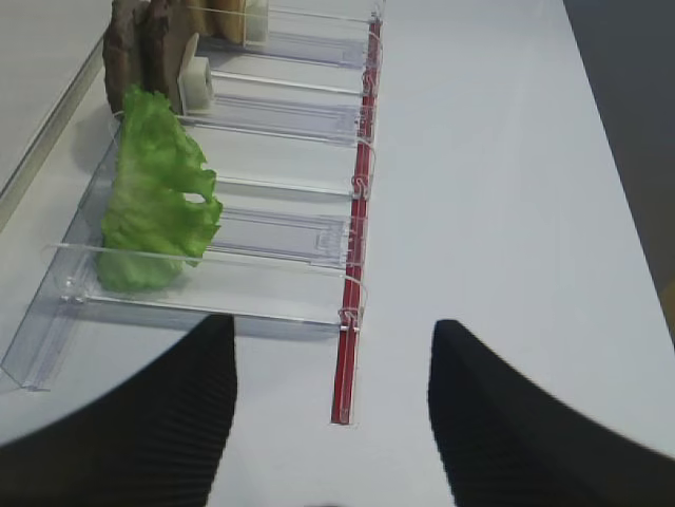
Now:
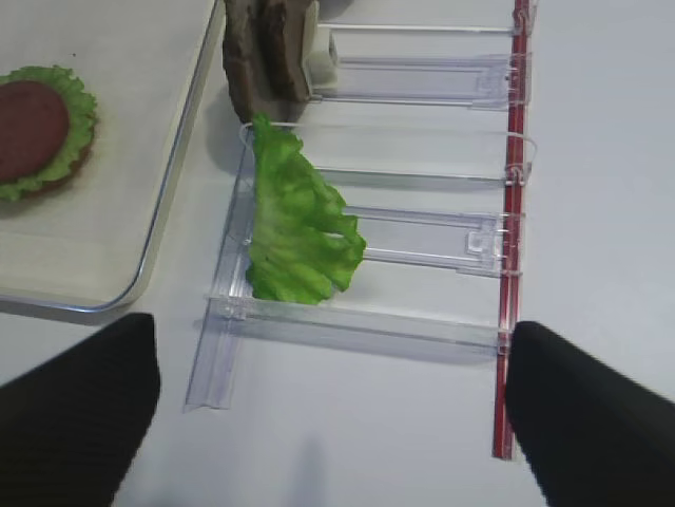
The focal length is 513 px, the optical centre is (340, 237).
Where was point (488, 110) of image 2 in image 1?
[340, 146]
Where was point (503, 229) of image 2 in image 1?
[349, 229]
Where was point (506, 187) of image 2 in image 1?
[353, 200]
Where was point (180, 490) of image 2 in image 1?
out of view
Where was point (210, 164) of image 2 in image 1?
[72, 165]
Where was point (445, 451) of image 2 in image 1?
[286, 421]
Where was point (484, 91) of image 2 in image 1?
[338, 130]
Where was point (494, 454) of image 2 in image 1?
[331, 420]
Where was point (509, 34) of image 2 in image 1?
[360, 95]
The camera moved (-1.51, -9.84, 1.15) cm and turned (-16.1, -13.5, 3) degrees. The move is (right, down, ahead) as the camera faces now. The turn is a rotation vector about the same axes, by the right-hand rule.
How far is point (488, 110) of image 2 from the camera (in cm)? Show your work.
In image 1: (340, 146)
Lens distortion: small
Without the rotation = (340, 146) rotated by (16.1, 13.5, -3) degrees = (461, -24)
Shift in y = -24 - 110 = -134 px
Pixels from centre = -24 - 237 = -261 px
Depth = (focal length * move down - pixels from centre * move ahead) / shift = (513 * (-9.84) - (-261) * 1.15) / (-134) = (-5047.92 - (-300.15)) / (-134) = -4747.77 / (-134) = 35.4 cm
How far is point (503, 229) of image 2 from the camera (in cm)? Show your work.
In image 1: (349, 229)
Lens distortion: small
Without the rotation = (349, 229) rotated by (16.1, 13.5, -3) degrees = (472, 73)
Shift in y = 73 - 229 = -156 px
Pixels from centre = 73 - 237 = -164 px
Depth = (focal length * move down - pixels from centre * move ahead) / shift = (513 * (-9.84) - (-164) * 1.15) / (-156) = (-5047.92 - (-188.6)) / (-156) = -4859.32 / (-156) = 31.1 cm
